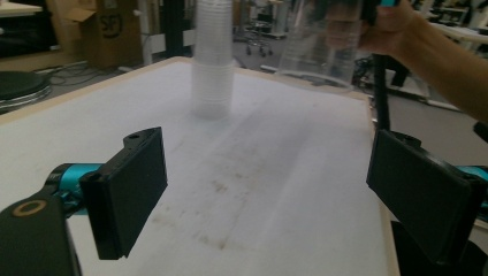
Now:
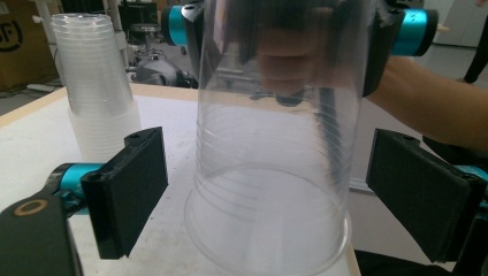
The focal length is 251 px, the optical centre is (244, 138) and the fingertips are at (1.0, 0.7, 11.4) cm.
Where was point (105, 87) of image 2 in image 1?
[219, 45]
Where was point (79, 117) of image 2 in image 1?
[199, 64]
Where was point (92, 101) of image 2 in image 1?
[210, 53]
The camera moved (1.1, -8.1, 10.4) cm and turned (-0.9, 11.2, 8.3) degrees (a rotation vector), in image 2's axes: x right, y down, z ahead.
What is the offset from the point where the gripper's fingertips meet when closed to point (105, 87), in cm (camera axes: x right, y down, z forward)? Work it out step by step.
In image 1: (219, 45)
Lens distortion: small
Corrected for the turn = (219, 45) rotated by (0.9, -11.2, -8.3) degrees = (153, 45)
Disparity in x = 153 - 105 = 48 px
Pixels from centre = 153 - 244 = -91 px
Depth = (focal length × move right - pixels from centre × move ahead) / disparity = (251 × 1.1 - (-91) × 10.4) / 48 = (276.1 - (-946.4)) / 48 = 1222.5 / 48 = 25.5 cm
Right of the camera = (x - centre x) × depth / focal length = (105 - 244) × 25.5 / 251 = -14.1 cm
Down from the camera = (y - centre y) × depth / focal length = (87 - 138) × 25.5 / 251 = -5.2 cm
Offset = (right, down, depth) - fingertips = (-14.1, -5.2, 25.5) - (1.0, 0.7, 11.4) = (-15.1, -5.9, 14.1) cm
Is that point where the fingertips would close? no
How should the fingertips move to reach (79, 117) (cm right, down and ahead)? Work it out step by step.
In image 1: (199, 64)
Lens distortion: small
Corrected for the turn = (199, 64) rotated by (0.9, -11.2, -8.3) degrees = (134, 66)
Disparity in x = 134 - 79 = 55 px
Pixels from centre = 134 - 244 = -110 px
Depth = (focal length × move right - pixels from centre × move ahead) / disparity = (251 × 1.1 - (-110) × 10.4) / 55 = (276.1 - (-1144)) / 55 = 1420.1 / 55 = 25.8 cm
Right of the camera ≈ -17.1 cm
Down from the camera ≈ -2.1 cm
Offset = (right, down, depth) - fingertips = (-17.1, -2.1, 25.8) - (1.0, 0.7, 11.4) = (-18.1, -2.8, 14.4) cm
Is that point where the fingertips would close? no
